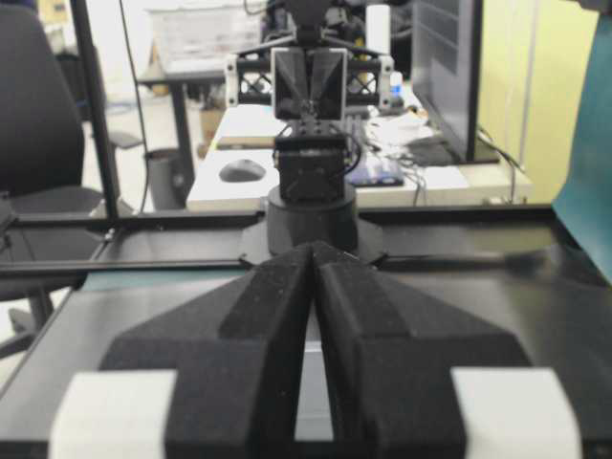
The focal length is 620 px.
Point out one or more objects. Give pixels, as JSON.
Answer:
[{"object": "office chair", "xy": [33, 114]}, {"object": "cluttered desk", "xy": [402, 177]}]

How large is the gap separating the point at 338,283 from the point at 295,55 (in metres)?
0.512

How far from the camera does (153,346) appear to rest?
83mm

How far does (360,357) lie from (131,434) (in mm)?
29

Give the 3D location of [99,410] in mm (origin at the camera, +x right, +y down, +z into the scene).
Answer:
(-23, 19, 69)

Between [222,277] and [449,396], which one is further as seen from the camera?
[222,277]

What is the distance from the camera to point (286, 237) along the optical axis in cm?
72.7

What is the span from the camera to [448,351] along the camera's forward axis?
0.080m

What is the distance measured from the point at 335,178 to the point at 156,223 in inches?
13.06

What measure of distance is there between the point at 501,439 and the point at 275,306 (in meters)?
0.044

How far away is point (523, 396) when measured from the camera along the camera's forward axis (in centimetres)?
7.0

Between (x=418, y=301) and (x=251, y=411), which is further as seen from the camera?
(x=418, y=301)

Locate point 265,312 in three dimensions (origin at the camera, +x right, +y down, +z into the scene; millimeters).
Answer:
(-6, 11, 97)

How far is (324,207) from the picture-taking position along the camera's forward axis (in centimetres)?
70.3

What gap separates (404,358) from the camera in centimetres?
8.0

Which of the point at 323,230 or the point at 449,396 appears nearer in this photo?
the point at 449,396

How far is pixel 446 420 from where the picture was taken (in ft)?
0.223

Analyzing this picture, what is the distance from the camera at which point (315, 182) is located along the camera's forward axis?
0.695 metres
